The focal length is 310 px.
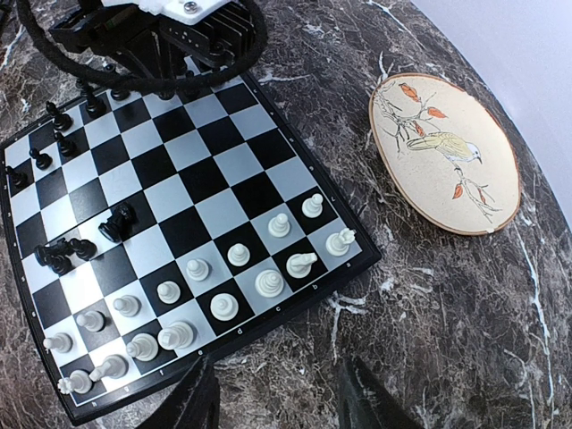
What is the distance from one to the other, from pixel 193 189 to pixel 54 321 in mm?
156

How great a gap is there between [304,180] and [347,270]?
0.08 metres

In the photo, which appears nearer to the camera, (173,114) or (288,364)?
(288,364)

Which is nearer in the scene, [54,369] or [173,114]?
[54,369]

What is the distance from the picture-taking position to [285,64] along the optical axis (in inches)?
12.47

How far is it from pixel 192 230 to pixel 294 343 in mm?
115

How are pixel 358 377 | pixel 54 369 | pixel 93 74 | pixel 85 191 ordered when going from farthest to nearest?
pixel 85 191 → pixel 54 369 → pixel 93 74 → pixel 358 377

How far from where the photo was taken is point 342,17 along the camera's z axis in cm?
36.9

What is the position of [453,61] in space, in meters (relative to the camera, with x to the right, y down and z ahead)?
(0.267, -0.234, 0.373)

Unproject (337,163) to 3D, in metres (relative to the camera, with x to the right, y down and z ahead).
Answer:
(0.055, -0.048, 0.278)

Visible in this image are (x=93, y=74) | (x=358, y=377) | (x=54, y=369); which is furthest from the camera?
(x=54, y=369)

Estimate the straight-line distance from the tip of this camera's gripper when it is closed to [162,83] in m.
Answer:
0.12

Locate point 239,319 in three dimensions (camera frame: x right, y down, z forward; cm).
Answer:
(-2.6, 7.3, 20.4)

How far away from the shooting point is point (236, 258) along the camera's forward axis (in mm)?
216

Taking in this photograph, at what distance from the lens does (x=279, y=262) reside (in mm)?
222

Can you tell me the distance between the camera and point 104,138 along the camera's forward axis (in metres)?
0.24

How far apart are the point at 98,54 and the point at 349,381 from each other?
0.717 ft

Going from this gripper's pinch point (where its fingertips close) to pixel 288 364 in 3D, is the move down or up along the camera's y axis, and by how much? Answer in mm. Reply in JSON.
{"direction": "down", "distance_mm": 60}

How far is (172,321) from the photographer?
19.8 centimetres

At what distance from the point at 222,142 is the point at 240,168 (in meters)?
0.03

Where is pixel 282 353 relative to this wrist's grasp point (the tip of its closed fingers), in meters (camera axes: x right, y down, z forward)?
(0.004, 0.052, 0.122)

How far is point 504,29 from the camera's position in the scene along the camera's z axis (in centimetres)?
31.6

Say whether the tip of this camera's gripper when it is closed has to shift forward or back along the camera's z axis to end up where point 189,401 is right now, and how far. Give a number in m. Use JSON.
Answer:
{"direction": "back", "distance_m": 0.028}

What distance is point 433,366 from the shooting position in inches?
8.73

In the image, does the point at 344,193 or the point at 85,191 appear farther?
the point at 344,193

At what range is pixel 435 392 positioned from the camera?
0.700 ft

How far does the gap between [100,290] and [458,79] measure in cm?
48.8
